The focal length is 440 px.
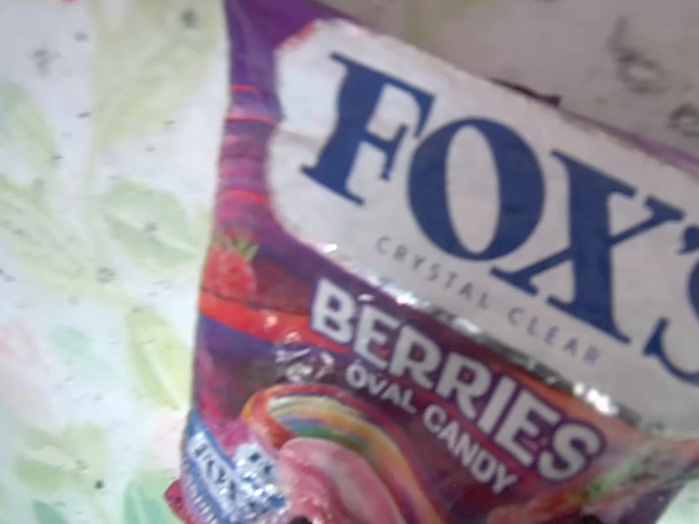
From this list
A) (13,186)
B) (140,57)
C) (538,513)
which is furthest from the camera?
(13,186)

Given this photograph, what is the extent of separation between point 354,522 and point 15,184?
14.7 centimetres

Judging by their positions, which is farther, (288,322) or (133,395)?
(133,395)

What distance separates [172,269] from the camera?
0.475ft

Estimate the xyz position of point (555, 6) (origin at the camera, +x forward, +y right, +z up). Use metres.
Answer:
(0.082, 0.041, 0.047)

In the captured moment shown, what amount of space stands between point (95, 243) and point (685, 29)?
0.166 meters

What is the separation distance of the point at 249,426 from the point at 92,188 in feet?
0.300

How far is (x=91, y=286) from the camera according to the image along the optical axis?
0.534ft

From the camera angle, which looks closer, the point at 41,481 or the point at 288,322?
the point at 288,322

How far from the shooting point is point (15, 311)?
184mm

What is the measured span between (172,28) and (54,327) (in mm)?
109

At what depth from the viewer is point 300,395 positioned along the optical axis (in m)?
0.092

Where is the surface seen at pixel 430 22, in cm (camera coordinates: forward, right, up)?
(9.4, 1.8, 4.7)

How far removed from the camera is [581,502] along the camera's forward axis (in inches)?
2.84

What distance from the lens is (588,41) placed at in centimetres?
8.0

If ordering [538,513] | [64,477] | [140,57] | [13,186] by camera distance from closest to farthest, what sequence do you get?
[538,513] → [140,57] → [13,186] → [64,477]

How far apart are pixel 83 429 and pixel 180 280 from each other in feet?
0.274

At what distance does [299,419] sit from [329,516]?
0.021 meters

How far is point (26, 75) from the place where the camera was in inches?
5.94

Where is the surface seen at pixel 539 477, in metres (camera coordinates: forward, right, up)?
(0.072, 0.035, -0.037)

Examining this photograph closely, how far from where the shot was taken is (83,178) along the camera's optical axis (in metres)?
0.152

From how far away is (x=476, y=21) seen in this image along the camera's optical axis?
89 millimetres

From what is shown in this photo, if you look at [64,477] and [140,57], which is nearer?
[140,57]
